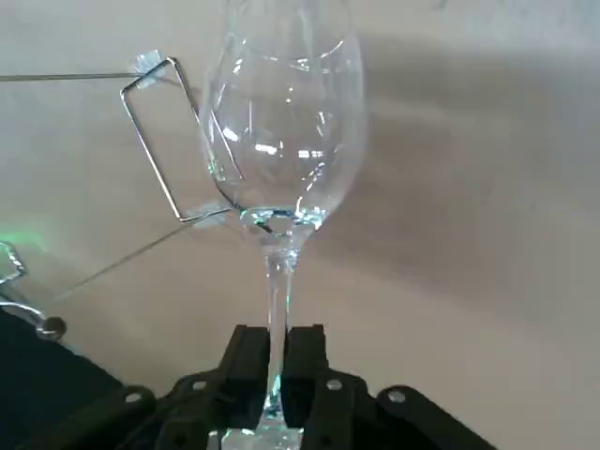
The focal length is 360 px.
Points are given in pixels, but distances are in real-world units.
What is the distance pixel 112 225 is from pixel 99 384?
535mm

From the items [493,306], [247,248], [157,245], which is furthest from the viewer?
[157,245]

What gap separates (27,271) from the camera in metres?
0.908

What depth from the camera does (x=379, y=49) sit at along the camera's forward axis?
324 mm

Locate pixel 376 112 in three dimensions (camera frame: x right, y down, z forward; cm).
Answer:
(7.0, -11.2, 34.7)

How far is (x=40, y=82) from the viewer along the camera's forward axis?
1.891 ft

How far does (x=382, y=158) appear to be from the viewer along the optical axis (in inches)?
14.27

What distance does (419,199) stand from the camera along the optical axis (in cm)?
36.0

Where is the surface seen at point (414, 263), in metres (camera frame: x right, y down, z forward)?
(0.121, 0.038, 0.392)

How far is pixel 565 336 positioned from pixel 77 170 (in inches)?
28.82

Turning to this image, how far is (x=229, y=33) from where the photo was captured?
1.226ft

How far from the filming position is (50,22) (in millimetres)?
511

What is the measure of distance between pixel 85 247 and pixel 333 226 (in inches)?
21.87

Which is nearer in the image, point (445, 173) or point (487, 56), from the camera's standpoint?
point (487, 56)

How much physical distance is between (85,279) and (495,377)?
778mm

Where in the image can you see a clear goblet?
[281, 130]

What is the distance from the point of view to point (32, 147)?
66.5 centimetres

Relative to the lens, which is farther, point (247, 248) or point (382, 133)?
point (247, 248)
